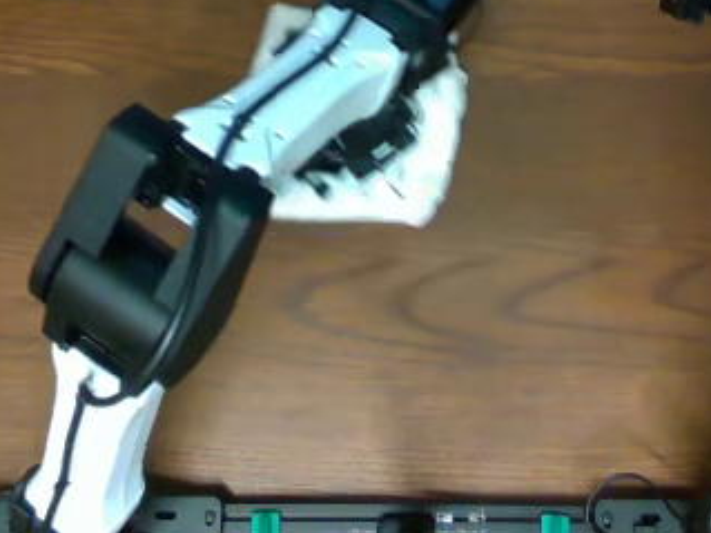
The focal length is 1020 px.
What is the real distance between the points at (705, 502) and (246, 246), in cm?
42.7
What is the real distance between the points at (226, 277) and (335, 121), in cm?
14.6
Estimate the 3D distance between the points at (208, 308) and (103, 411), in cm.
11.0
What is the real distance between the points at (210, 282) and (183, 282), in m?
0.014
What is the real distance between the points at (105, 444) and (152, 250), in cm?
13.5
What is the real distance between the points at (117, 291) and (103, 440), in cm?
12.0
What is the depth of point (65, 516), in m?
0.643
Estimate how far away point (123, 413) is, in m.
0.558
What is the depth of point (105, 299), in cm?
51.2
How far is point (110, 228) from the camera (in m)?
0.507
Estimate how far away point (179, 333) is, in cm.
50.0
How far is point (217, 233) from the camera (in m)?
0.490
